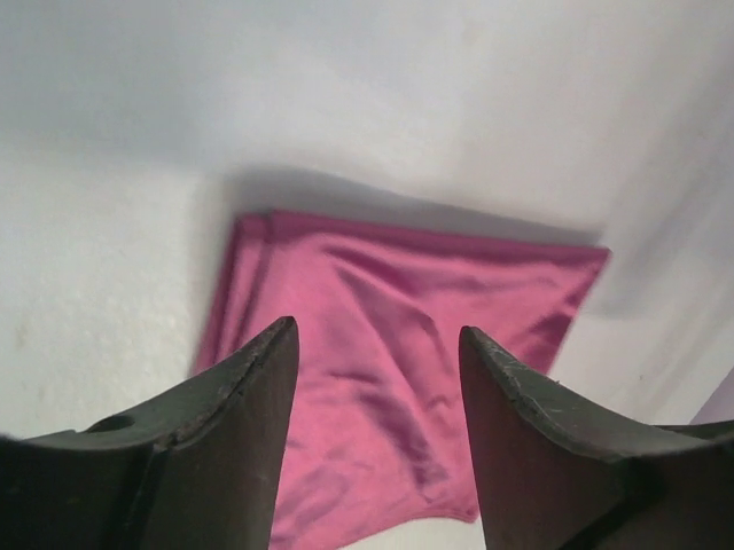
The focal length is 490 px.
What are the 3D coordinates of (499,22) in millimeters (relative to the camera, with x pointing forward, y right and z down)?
(187, 51, -97)

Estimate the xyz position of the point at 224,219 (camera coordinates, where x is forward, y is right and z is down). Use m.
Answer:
(0.169, -0.048, -0.019)

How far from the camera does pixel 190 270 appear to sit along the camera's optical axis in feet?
0.567

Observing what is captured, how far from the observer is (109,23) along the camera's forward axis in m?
0.125

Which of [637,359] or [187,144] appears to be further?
[637,359]

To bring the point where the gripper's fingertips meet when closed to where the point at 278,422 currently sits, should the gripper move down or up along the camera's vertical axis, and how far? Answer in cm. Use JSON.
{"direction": "down", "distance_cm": 1.8}

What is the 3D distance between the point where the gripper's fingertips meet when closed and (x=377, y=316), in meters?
0.088

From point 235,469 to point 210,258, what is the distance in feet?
0.328

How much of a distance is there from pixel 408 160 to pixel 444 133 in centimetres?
1.9

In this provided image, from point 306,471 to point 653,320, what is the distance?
13.88 inches

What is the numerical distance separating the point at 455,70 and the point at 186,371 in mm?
157

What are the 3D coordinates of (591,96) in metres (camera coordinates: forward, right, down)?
(0.238, 0.110, -0.088)

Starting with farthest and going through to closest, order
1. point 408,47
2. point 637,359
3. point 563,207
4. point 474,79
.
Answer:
1. point 637,359
2. point 563,207
3. point 474,79
4. point 408,47

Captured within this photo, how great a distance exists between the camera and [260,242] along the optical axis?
0.179 metres

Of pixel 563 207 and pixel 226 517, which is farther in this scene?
pixel 563 207

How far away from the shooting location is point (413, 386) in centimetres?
28.4

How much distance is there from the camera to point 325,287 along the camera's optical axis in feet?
0.686

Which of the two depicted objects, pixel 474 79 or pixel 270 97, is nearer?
pixel 270 97

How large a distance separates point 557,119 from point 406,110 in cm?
9.2

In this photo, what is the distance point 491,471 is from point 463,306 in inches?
6.68

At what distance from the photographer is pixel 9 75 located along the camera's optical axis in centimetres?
12.0

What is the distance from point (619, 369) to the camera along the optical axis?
1.533ft

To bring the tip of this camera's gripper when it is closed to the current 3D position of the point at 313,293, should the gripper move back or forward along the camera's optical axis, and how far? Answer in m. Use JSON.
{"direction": "forward", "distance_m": 0.059}

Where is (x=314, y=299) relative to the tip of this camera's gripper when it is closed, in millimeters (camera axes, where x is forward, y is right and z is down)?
(60, -25, -8)

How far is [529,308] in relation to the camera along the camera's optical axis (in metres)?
0.304

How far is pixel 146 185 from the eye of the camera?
0.150m

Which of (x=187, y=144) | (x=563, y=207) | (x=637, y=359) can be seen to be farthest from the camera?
(x=637, y=359)
